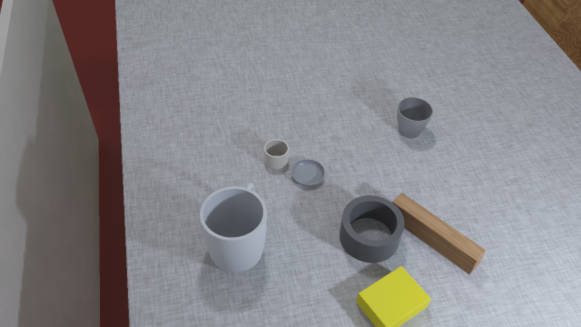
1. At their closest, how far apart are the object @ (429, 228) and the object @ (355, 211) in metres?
0.006 m
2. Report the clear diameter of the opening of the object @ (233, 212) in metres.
0.089 m
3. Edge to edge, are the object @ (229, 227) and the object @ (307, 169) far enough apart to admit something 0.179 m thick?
no
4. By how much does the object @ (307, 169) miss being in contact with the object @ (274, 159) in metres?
0.015 m
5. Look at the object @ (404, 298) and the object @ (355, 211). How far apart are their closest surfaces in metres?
0.031 m
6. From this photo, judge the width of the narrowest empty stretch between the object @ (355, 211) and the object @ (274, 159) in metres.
0.155 m
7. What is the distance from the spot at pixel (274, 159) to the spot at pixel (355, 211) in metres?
0.176 m
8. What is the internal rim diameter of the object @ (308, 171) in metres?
0.057 m
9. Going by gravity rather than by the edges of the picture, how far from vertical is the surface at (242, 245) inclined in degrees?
1 deg
